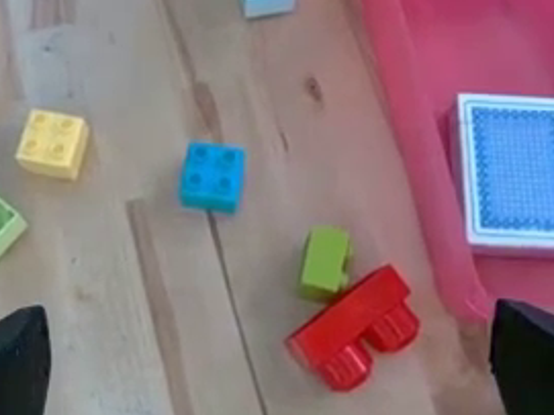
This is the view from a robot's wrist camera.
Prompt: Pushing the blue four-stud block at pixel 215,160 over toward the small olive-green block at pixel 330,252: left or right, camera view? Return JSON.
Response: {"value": "right"}

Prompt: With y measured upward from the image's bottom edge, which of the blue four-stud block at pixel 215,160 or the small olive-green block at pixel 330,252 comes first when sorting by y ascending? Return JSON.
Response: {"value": "the small olive-green block"}

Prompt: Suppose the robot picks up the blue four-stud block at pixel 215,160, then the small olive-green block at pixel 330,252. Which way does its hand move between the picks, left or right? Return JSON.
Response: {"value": "right"}

